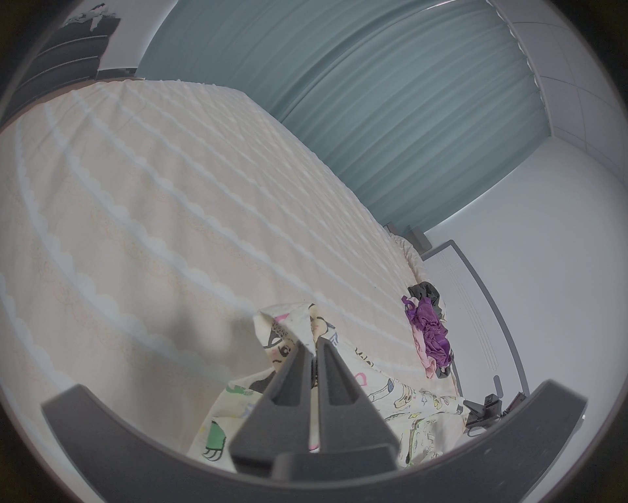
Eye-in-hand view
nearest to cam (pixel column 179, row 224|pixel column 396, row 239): Pixel column 179, row 224
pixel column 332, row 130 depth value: 108 centimetres
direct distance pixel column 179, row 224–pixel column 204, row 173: 12 centimetres
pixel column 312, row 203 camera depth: 48 centimetres
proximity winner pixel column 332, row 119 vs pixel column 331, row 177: Pixel column 331, row 177
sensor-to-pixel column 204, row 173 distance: 23 centimetres
